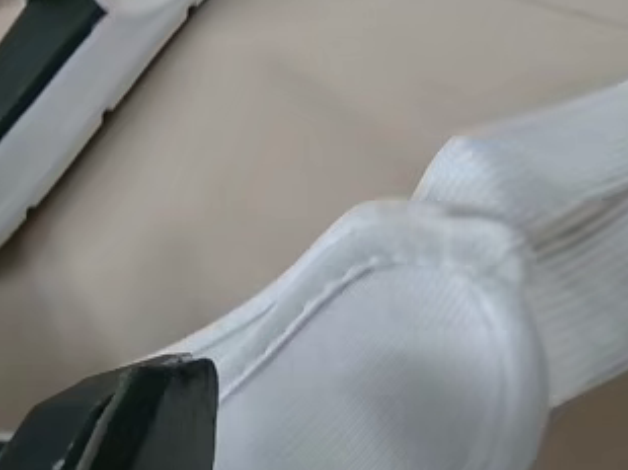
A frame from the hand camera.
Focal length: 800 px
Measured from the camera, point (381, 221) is 12 cm away.
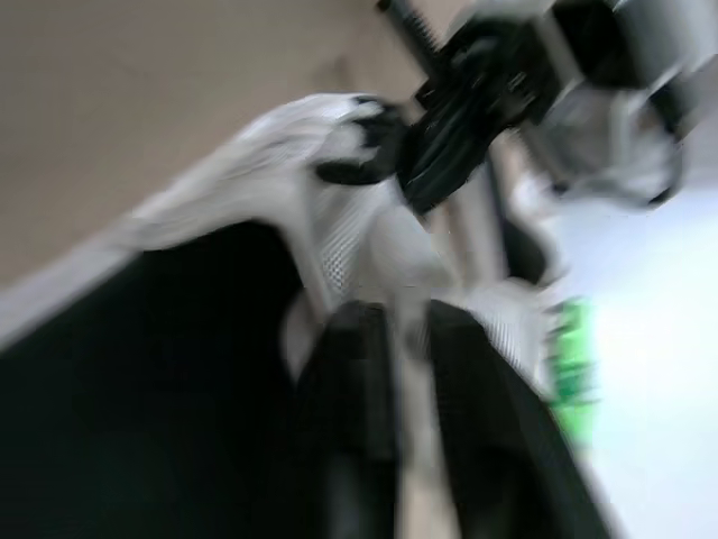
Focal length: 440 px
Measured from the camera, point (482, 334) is 8 cm away.
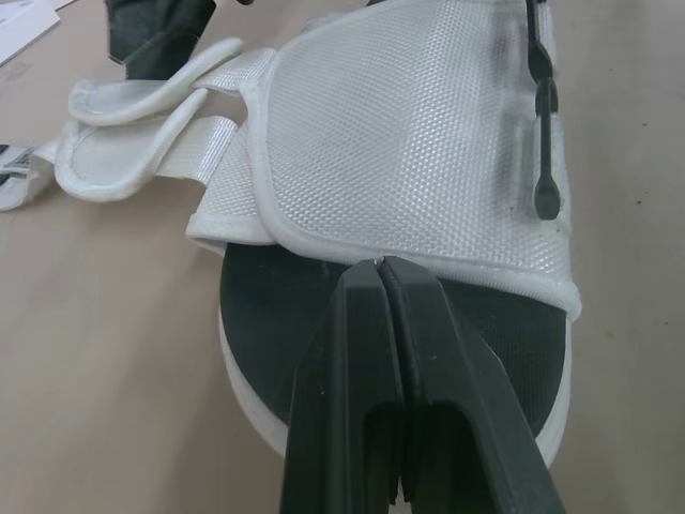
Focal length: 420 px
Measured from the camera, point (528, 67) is 13 cm away.
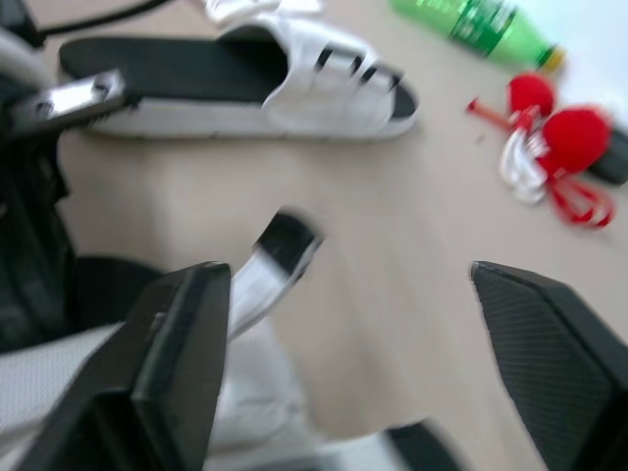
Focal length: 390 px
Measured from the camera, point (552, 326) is 7 cm away.
